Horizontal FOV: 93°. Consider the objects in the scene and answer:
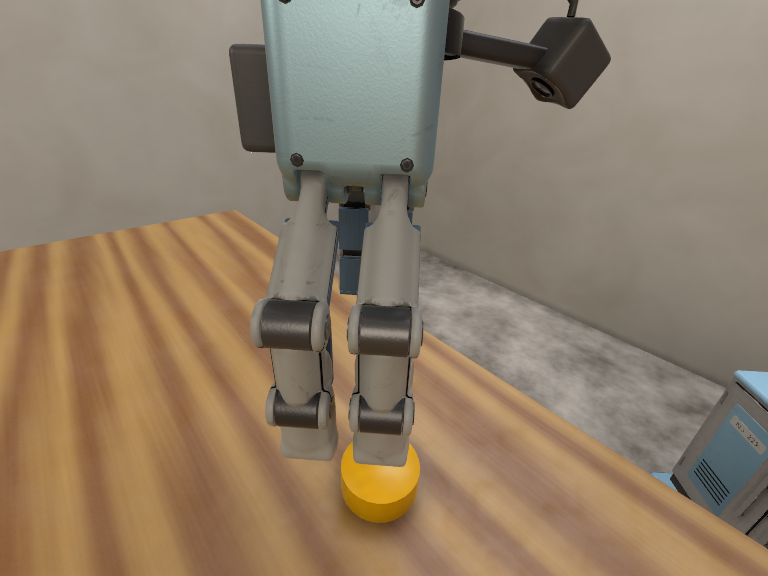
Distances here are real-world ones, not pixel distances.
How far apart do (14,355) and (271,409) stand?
0.423 meters

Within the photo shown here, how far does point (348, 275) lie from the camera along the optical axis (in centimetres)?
25.2

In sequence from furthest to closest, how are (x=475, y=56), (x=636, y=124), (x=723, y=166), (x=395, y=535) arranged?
(x=636, y=124) → (x=723, y=166) → (x=395, y=535) → (x=475, y=56)

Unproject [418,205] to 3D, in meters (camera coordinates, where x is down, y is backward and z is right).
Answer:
(-0.029, -0.129, 0.012)

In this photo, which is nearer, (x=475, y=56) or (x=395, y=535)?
(x=475, y=56)

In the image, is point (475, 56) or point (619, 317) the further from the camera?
point (619, 317)

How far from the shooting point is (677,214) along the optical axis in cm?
154.7

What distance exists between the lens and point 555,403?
1483 mm

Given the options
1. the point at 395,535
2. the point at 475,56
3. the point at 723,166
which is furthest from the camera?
the point at 723,166

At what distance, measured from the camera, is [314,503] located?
257 mm

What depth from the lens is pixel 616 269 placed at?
1790mm

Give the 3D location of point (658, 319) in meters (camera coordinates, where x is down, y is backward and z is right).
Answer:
(0.147, -1.719, 1.283)

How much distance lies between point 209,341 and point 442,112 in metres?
2.244

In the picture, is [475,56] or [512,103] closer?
[475,56]

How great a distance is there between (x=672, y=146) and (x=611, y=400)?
106.3cm

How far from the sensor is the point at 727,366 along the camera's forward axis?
5.173 feet

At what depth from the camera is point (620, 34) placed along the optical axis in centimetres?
150.9

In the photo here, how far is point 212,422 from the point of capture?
0.312 m

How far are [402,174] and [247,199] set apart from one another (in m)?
2.391

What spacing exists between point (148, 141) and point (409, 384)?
2.220 m

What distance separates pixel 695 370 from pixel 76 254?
2231 millimetres

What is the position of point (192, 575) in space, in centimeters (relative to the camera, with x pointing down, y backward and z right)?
(17.0, -21.7, -11.3)

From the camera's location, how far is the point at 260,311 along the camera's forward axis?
0.105m
